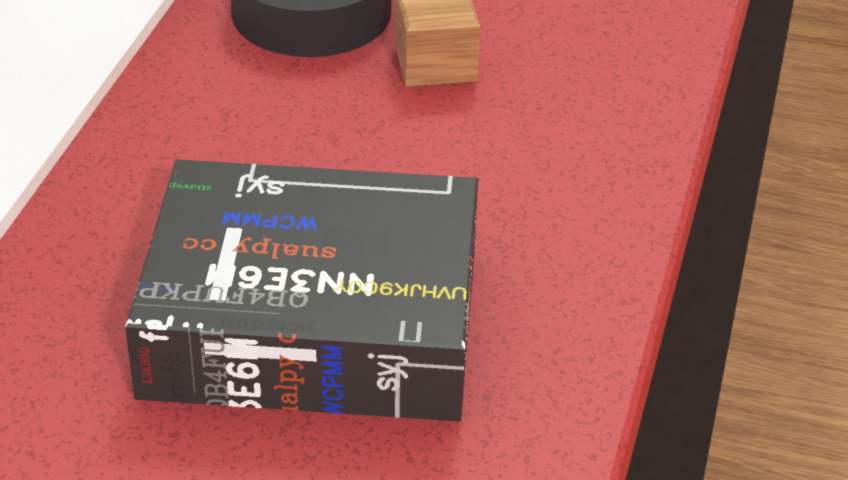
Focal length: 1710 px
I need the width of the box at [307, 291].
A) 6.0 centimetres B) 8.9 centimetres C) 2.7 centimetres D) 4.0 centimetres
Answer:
B
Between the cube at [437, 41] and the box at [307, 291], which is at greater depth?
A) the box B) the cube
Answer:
B
